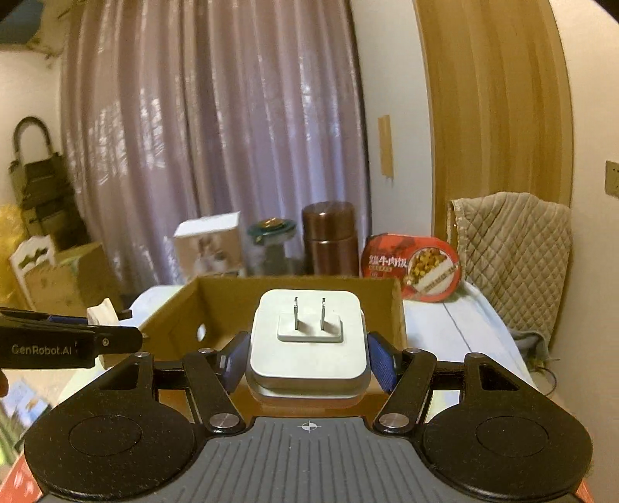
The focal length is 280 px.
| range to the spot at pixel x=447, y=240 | 63.8 cm |
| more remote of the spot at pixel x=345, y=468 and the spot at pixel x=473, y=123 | the spot at pixel x=473, y=123 |
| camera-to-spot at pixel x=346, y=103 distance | 123.3 cm |
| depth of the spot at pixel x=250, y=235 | 56.4 cm |
